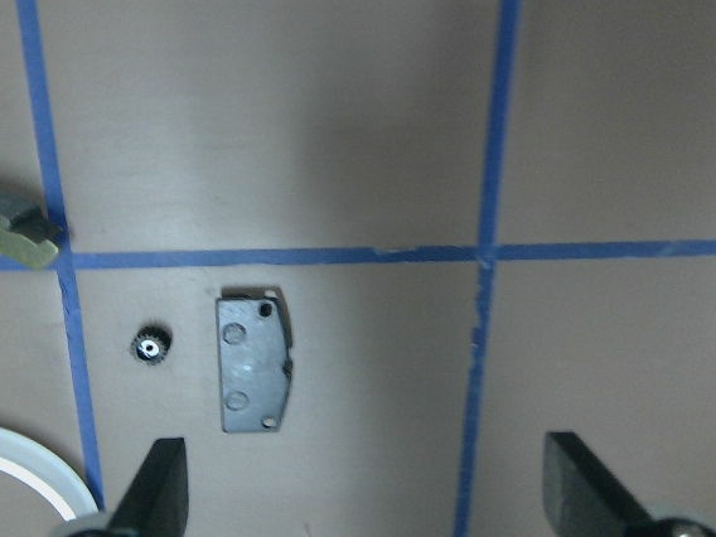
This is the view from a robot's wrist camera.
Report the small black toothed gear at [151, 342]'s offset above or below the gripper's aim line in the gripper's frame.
In gripper coordinates, the vertical correction needed to align with the small black toothed gear at [151, 342] is 2.3 centimetres down.
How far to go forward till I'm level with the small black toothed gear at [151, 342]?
The small black toothed gear at [151, 342] is 17.8 centimetres ahead.
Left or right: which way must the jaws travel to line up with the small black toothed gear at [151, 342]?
left
